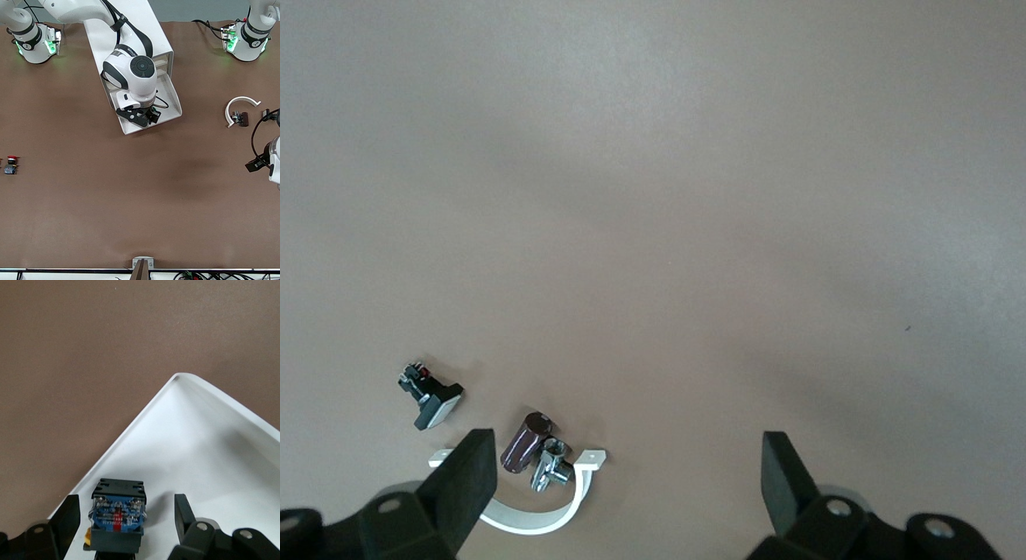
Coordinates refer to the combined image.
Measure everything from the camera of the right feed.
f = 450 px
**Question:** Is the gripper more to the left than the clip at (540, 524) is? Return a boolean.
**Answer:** false

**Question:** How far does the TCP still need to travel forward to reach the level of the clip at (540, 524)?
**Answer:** 11.9 inches

